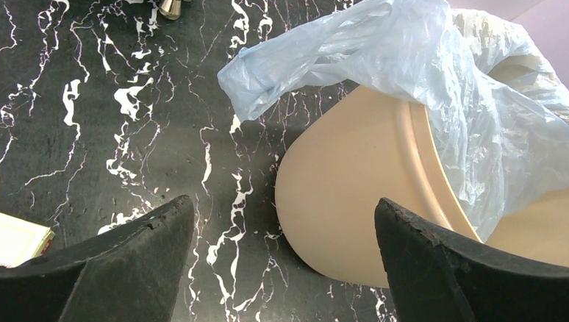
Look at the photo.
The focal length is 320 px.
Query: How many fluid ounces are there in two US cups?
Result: 16 fluid ounces
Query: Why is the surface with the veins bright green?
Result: It isn't green; it's black with white veins.
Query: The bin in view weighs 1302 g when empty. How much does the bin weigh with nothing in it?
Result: 1302 g
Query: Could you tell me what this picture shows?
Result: A beige bin with a translucent plastic liner lies tipped on a black surface with white veins, with dark gripper fingers at the bottom of the view.
Query: What is the distance between the camera and pixel <492, 13>? Reply in plain English.
Result: Its depth is about 80.4 cm.
